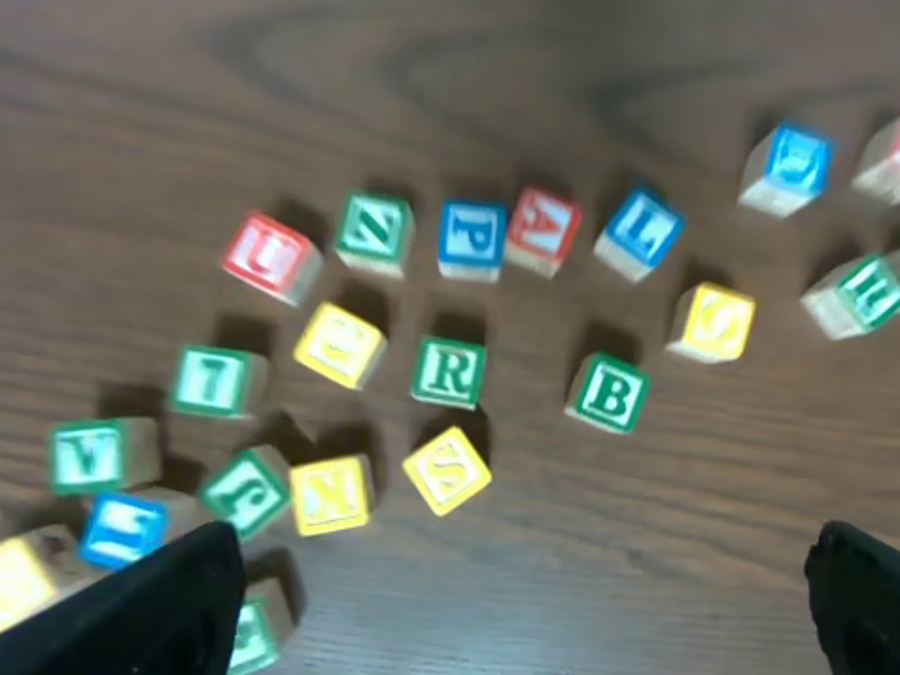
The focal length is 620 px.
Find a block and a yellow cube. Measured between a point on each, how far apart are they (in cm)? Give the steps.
Block: pixel (341, 343), depth ≈ 27.9 cm
Yellow cube: pixel (333, 483), depth ≈ 27.2 cm
Gap in the image plane ≈ 6.2 cm
Depth gap = 27.9 − 27.2 = 0.7 cm
Distance = √(gap in the image plane² + depth gap²) = √(6.2² + 0.7²) = 6.2 cm
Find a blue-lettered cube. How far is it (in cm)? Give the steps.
Position in the image: (643, 227)
Opposite edges: (615, 270), (663, 202)
Size in pixels = √((663 − 615)² + (270 − 202)²) = 83 px
True size ≈ 4.1 cm
Distance from the camera = focal length × true size ÷ size in pixels = 620 × 4.1 ÷ 83 = 30.6 cm
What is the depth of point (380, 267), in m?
0.300
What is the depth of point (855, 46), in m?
0.351
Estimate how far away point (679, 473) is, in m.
0.316
